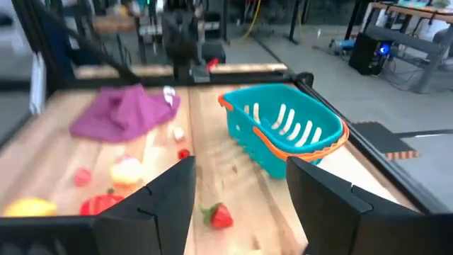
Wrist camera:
Distance from the claw tips to the strawberry @ (220, 215) is estimated at 238 mm.
